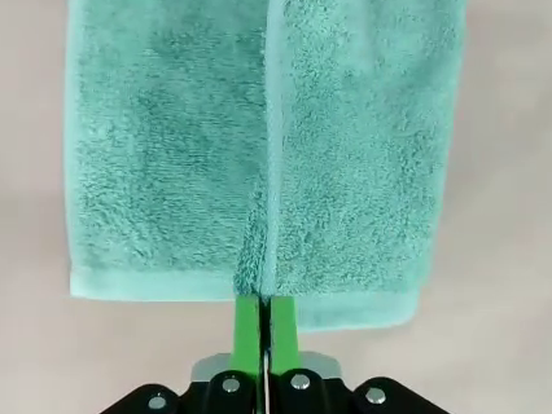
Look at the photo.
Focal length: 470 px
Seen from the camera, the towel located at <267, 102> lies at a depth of 221 millimeters.
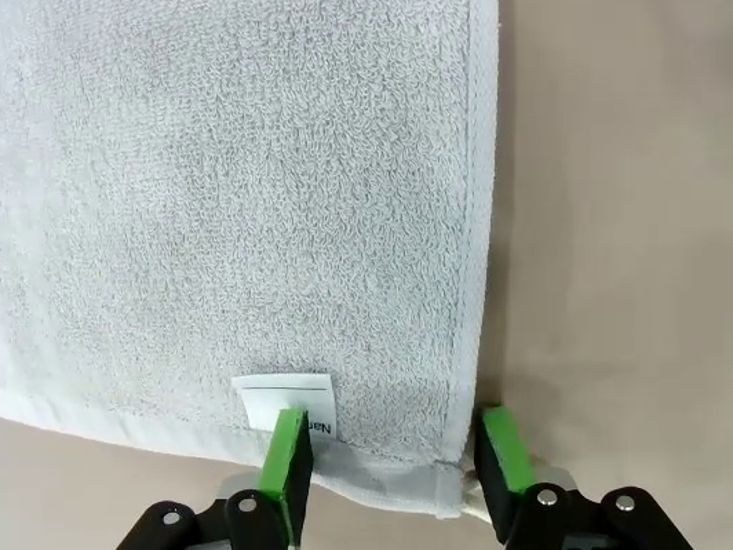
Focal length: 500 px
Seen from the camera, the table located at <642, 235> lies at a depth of 121 millimeters.
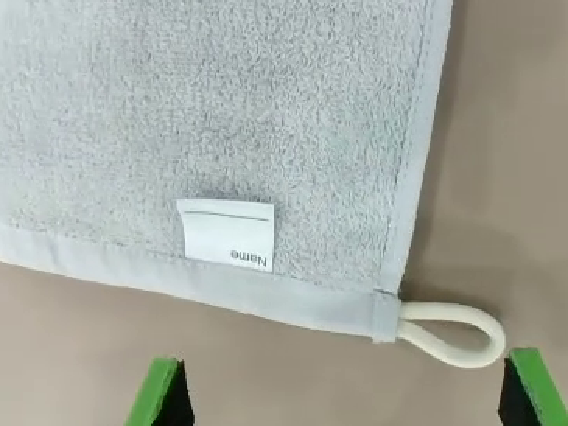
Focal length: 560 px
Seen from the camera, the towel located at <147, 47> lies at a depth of 167 millimeters.
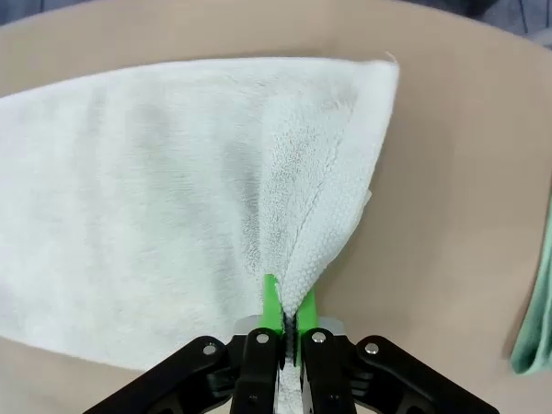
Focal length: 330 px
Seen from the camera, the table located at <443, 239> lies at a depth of 188 millimeters.
